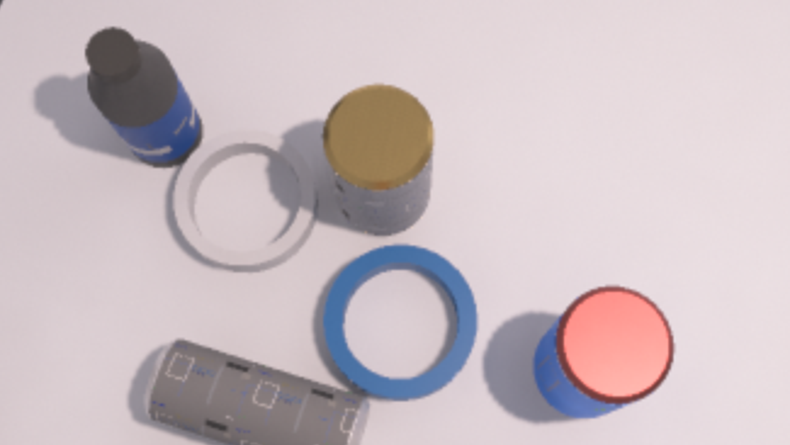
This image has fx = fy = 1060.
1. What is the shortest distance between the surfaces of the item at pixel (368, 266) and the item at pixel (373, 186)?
about 0.011 m
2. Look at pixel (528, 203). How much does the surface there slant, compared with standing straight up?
about 90°
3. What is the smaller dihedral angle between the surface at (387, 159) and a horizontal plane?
about 0°
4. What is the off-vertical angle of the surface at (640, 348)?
about 90°
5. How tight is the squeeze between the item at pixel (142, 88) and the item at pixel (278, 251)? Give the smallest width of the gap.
about 0.008 m
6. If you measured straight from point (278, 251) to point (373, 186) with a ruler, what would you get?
about 0.117 m
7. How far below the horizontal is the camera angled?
about 76°
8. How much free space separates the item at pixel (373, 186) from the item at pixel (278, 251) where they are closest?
about 0.012 m
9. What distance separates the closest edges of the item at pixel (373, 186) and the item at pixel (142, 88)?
about 0.100 m
